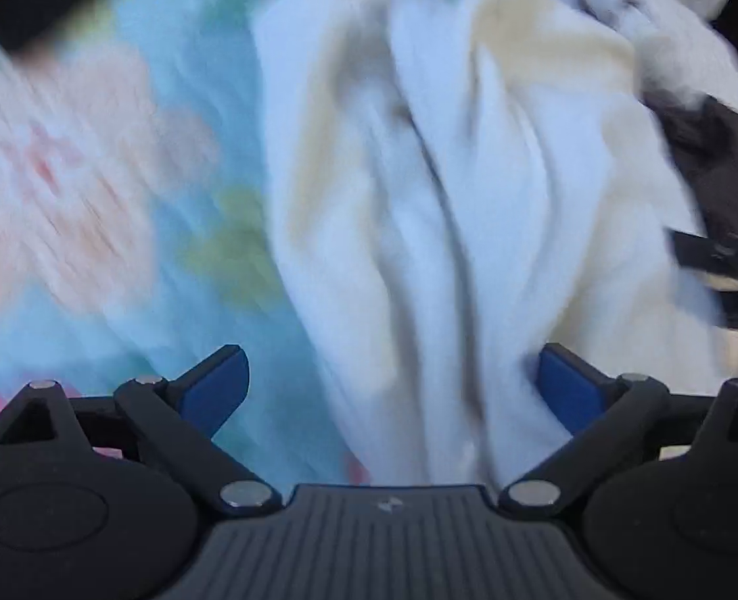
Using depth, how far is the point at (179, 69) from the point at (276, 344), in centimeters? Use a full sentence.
Going straight from the point at (179, 69) to the point at (276, 344) covers 13.7 centimeters.

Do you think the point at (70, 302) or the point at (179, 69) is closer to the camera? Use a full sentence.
Of the point at (70, 302) and the point at (179, 69), the camera is closer to the point at (70, 302).

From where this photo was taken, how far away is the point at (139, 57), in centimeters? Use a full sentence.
From where the picture was taken, the point at (139, 57) is about 19.2 centimeters away.

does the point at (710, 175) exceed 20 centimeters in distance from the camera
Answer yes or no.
yes

